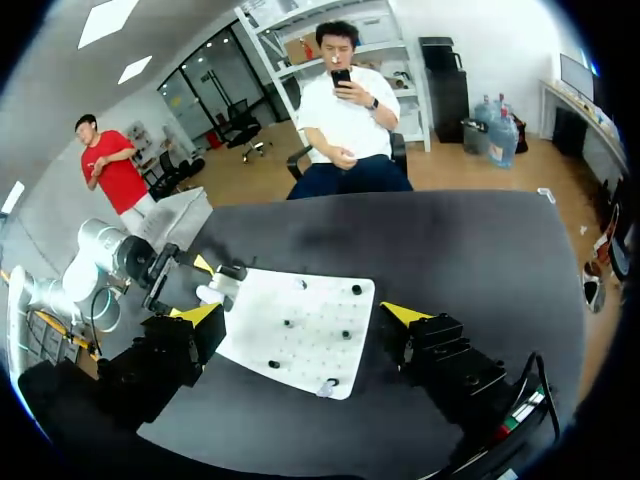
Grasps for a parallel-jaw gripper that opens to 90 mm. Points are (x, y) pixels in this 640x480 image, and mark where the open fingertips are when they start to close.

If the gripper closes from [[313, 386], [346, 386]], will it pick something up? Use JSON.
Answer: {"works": true}

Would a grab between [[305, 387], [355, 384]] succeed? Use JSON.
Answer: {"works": true}

